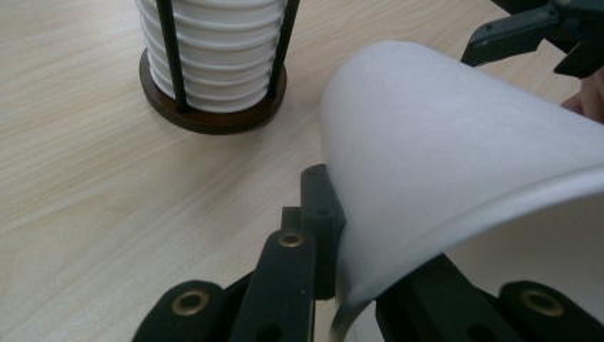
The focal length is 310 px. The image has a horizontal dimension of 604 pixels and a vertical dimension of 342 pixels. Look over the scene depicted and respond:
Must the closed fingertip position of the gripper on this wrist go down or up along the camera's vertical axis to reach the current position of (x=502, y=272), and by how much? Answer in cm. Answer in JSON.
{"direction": "down", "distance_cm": 3.3}

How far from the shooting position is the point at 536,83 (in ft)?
1.144

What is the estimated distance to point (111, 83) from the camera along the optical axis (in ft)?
0.721

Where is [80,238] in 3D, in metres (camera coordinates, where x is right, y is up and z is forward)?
(-0.122, -0.037, 0.168)

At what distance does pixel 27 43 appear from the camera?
220mm

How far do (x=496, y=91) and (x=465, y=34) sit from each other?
35.0 cm

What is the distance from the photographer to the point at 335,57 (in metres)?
0.289

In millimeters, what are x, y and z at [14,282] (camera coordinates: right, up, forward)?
(-142, -55, 152)

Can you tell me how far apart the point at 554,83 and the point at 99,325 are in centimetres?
48.1

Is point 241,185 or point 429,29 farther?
point 429,29

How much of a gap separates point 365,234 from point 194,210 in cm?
14.3

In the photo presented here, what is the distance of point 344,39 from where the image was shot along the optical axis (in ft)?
1.005

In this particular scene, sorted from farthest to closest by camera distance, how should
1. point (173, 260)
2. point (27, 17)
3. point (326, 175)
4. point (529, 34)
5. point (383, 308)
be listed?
point (27, 17) → point (173, 260) → point (529, 34) → point (326, 175) → point (383, 308)

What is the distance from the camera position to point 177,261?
0.571 ft

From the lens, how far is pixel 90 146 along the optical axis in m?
0.194

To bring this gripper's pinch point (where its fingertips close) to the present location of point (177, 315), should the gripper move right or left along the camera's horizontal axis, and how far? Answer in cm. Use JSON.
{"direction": "left", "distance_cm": 3.1}

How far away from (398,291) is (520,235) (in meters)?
0.082

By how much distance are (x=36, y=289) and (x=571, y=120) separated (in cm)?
22.1

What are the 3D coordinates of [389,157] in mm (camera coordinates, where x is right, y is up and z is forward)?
(22, 3, 77)

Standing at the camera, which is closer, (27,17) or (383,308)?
(383,308)

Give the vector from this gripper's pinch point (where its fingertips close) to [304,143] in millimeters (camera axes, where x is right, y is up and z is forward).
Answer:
(-8, 29, 120)

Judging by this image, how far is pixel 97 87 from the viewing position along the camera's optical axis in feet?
0.707

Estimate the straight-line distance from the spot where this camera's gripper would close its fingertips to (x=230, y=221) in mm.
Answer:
98

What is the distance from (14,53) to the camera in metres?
0.214

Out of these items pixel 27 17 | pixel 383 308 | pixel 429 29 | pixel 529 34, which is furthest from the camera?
pixel 429 29

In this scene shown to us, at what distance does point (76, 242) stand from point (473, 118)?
195 millimetres

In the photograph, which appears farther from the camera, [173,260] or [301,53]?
[301,53]
